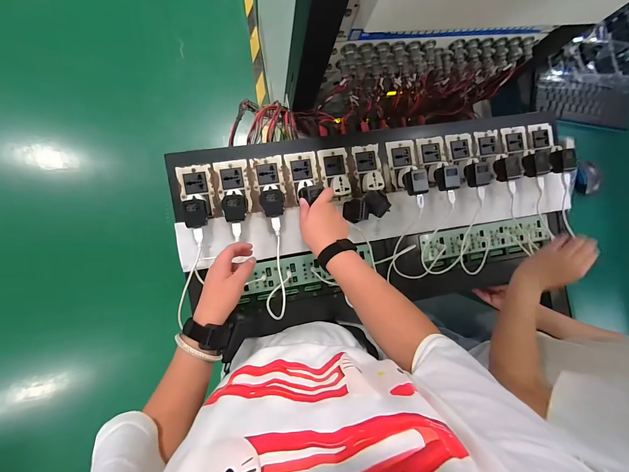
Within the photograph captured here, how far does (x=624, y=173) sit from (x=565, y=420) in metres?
1.01

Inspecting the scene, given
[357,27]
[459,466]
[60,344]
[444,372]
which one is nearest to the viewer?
[459,466]

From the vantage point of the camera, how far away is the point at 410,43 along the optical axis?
0.56 metres

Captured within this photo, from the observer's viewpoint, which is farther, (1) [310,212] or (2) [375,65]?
(2) [375,65]

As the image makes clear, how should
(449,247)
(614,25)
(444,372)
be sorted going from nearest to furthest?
(444,372), (449,247), (614,25)

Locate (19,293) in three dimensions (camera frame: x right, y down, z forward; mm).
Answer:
(-1580, 308, 1483)

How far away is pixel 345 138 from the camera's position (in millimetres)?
622

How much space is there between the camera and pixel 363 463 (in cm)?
19.6

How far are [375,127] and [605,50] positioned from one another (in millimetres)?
628

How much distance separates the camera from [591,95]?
727mm

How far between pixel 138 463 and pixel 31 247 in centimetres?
185.4

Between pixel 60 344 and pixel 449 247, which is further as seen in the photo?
pixel 60 344

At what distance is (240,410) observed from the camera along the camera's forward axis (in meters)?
0.25

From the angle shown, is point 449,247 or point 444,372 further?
point 449,247

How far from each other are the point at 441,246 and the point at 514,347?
242 millimetres

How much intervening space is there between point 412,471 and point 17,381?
2209mm

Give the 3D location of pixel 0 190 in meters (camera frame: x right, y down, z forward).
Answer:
(-1.594, -0.229, 1.406)

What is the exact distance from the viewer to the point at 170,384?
14.06 inches

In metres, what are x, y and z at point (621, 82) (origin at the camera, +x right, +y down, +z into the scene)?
(0.812, -0.406, 0.733)

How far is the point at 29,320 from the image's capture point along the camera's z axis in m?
1.53

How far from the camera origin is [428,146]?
24.14 inches

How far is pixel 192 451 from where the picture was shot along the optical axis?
226mm

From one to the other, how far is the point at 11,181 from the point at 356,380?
2033 millimetres
